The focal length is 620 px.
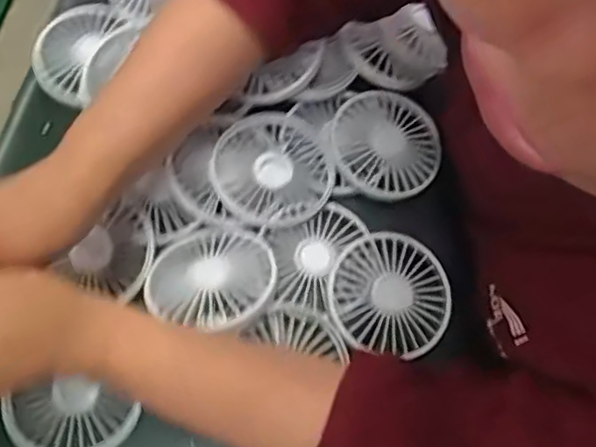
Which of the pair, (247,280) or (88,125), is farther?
(247,280)

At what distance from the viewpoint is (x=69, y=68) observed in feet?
1.564

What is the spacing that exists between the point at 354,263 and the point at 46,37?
295mm

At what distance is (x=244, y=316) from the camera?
38.8 cm

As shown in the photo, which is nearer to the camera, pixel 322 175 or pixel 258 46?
pixel 258 46

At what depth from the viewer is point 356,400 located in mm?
328

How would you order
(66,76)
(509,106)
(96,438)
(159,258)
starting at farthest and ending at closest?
1. (66,76)
2. (159,258)
3. (96,438)
4. (509,106)

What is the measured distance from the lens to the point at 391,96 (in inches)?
19.21

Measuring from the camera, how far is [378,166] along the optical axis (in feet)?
1.515

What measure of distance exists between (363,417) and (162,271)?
0.579 ft

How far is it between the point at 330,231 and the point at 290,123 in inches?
3.54

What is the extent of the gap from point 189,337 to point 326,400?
0.260 ft

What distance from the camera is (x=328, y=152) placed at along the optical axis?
0.461 meters

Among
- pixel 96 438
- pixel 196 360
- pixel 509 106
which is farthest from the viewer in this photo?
pixel 96 438

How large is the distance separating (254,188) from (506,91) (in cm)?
33.0

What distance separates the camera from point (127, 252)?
43.0 centimetres

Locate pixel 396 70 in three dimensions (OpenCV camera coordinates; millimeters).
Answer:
(76, -119, 484)

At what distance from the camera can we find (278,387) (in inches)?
12.78

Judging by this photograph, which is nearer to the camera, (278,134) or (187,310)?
(187,310)

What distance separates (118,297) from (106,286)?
12mm

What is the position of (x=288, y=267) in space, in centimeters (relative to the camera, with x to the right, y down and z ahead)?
(-0.6, 3.1, 43.5)

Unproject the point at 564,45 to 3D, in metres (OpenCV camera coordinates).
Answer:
(0.053, -0.035, 0.123)

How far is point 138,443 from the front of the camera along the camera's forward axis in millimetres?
421
